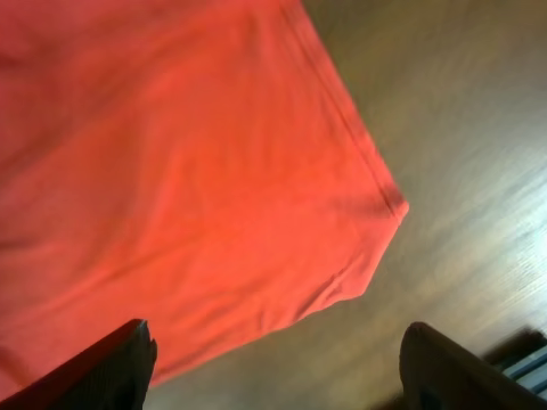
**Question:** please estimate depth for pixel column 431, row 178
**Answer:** 32.8 centimetres

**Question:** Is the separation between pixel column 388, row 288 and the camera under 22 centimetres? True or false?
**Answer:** False

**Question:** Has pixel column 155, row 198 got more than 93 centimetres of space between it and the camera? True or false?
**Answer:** False

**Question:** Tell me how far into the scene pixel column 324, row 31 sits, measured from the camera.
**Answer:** 32.8 centimetres

